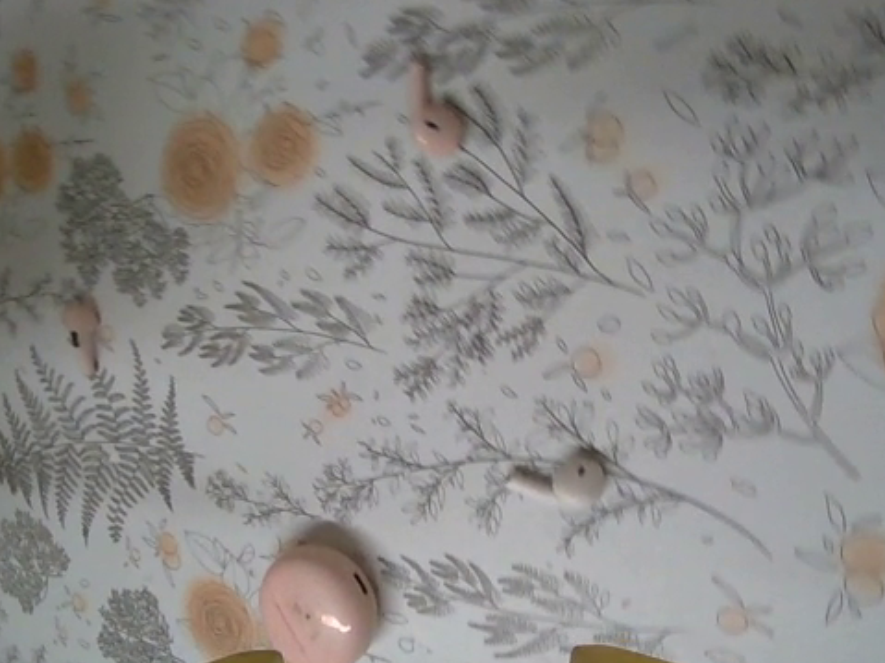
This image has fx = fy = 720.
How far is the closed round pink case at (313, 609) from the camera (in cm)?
28.7
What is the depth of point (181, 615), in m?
0.333
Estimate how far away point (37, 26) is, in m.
0.320
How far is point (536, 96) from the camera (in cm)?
22.1
